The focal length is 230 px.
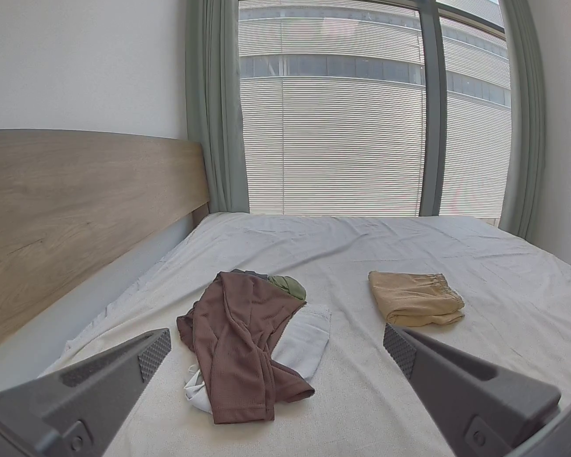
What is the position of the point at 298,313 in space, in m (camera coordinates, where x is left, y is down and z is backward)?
(-0.031, 0.202, -0.526)

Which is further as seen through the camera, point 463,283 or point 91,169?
point 463,283

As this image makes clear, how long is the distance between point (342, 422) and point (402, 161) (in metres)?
1.65

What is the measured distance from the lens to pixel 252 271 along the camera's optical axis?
662 mm

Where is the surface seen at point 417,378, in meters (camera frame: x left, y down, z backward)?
(-0.049, 0.056, -0.069)

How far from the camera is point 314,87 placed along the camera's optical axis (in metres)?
1.38

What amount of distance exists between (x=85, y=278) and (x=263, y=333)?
0.48m

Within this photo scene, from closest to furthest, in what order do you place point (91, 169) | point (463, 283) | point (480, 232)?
point (91, 169)
point (463, 283)
point (480, 232)

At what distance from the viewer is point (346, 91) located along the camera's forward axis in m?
1.39

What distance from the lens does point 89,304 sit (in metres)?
0.48

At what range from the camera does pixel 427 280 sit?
63.5cm

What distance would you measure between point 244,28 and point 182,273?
166.3cm

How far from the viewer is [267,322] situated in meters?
0.47

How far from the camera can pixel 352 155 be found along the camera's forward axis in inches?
59.30

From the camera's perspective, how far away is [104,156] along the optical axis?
546mm

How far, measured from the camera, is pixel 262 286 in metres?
0.59

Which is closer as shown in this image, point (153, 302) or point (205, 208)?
point (153, 302)

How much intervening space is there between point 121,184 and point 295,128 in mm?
1157

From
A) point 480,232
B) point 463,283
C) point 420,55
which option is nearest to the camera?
point 463,283

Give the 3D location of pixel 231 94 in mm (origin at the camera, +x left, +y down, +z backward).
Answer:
(322, -808, -1213)

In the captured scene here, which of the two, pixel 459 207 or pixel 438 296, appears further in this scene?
pixel 459 207

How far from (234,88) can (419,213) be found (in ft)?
5.20

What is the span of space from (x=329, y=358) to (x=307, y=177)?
1273 mm
